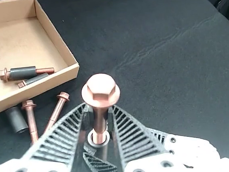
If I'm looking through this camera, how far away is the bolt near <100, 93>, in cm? approx. 10.5cm
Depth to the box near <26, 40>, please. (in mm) approx. 313mm
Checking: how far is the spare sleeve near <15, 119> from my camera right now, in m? approx. 0.249m
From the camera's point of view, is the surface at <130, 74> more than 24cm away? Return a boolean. true
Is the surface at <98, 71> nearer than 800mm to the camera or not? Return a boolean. true
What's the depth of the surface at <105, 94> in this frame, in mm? approx. 106mm
